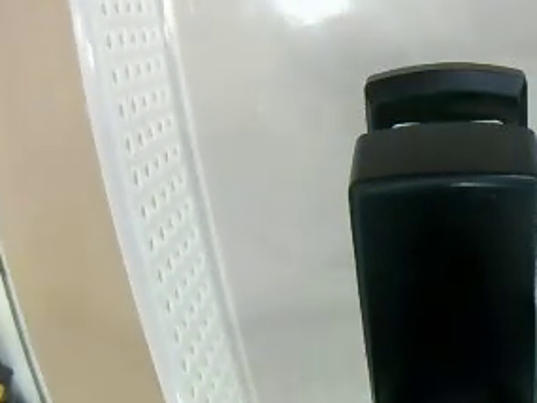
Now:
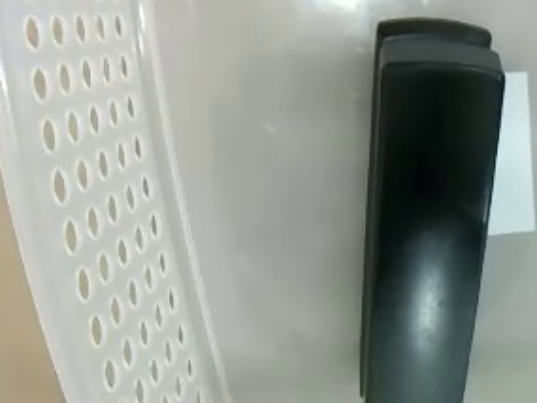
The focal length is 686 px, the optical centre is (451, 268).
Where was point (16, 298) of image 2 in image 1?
[73, 267]
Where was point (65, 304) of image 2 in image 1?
[140, 258]
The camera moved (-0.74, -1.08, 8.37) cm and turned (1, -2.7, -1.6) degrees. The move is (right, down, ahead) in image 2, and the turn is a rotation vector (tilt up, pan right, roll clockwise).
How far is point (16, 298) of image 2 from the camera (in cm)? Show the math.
Match in image 1: (73, 267)
Lens distortion: too large to triangulate
Depth by eye ≈ 20.8 cm
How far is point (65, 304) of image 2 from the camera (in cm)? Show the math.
Match in image 1: (140, 258)
Lens distortion: too large to triangulate
Depth by eye ≈ 14.0 cm
